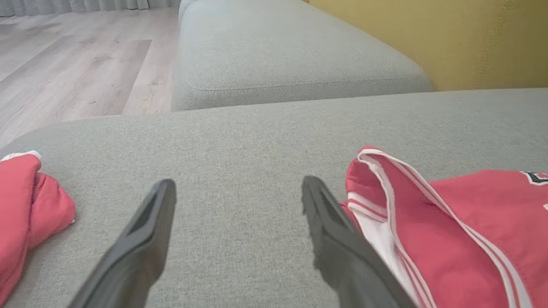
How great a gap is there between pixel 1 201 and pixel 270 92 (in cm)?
49.2

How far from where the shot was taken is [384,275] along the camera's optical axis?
0.234ft

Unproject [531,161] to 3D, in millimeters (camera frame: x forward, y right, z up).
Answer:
(347, 259, -8)

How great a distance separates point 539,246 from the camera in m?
0.218

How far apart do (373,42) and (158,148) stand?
687 millimetres

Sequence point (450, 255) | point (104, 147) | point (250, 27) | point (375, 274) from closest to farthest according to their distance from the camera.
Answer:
point (375, 274) → point (450, 255) → point (104, 147) → point (250, 27)

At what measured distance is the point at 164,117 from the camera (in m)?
0.450

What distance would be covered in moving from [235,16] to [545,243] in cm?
105.5

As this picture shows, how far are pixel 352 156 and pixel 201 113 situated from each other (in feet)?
0.733

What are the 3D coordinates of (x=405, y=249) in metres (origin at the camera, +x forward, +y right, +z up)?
(0.235, 0.092, -0.067)

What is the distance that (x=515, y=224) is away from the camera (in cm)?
23.6

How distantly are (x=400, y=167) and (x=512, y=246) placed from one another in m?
0.084

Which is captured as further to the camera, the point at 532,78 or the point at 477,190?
the point at 532,78

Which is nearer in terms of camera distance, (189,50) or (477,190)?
(477,190)

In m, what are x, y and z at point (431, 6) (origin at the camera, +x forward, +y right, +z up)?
(0.779, 0.359, 0.339)

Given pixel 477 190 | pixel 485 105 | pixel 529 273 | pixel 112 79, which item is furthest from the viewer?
pixel 112 79

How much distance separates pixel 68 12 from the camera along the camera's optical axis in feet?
10.437

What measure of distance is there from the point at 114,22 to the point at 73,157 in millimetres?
2905

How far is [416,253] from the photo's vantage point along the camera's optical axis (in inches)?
9.22

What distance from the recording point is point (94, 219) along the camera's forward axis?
261 mm

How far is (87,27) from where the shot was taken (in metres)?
2.583

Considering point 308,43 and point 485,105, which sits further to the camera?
point 308,43

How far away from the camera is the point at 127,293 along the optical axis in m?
0.065
